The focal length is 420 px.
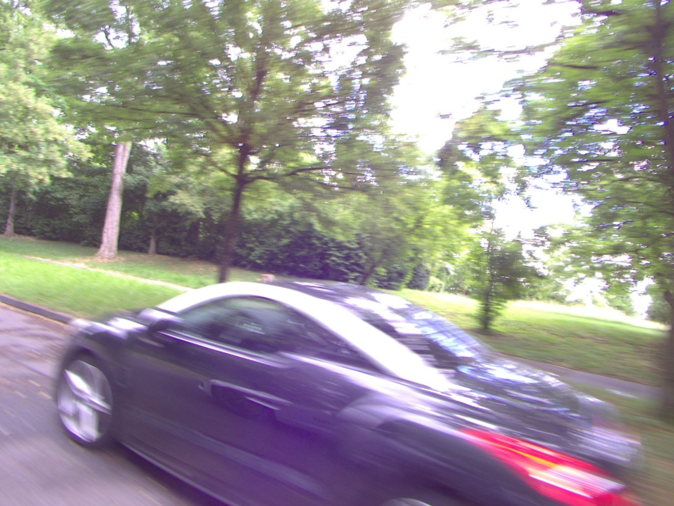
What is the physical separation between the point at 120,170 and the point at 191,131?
16.4 m

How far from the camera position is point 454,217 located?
13.0m

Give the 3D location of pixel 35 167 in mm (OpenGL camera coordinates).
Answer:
(-8692, 2361, -12620)

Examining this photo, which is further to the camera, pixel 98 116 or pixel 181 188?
pixel 181 188

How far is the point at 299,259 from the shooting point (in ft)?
61.8

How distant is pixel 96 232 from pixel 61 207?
589cm

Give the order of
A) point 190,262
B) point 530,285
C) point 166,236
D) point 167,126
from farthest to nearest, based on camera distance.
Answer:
1. point 166,236
2. point 190,262
3. point 530,285
4. point 167,126

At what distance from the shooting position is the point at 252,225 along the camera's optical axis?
19.2 metres

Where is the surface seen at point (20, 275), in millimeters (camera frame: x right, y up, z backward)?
(-7068, -482, -9743)

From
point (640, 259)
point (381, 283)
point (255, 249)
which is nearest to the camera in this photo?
point (640, 259)

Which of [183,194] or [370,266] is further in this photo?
[183,194]

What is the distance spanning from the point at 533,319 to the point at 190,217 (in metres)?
15.3

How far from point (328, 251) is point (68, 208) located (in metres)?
16.4

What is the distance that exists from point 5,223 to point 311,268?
2043 centimetres

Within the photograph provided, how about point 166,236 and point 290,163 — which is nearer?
point 290,163

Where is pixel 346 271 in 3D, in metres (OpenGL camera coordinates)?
(0.43, -0.76, -17.42)

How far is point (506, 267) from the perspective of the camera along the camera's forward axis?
11.6 meters

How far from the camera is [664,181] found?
5.45m

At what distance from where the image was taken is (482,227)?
35.6 feet

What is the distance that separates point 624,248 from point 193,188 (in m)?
17.3

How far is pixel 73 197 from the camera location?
24272 mm

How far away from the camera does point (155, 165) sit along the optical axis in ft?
67.0

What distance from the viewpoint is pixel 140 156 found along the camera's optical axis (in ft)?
83.3
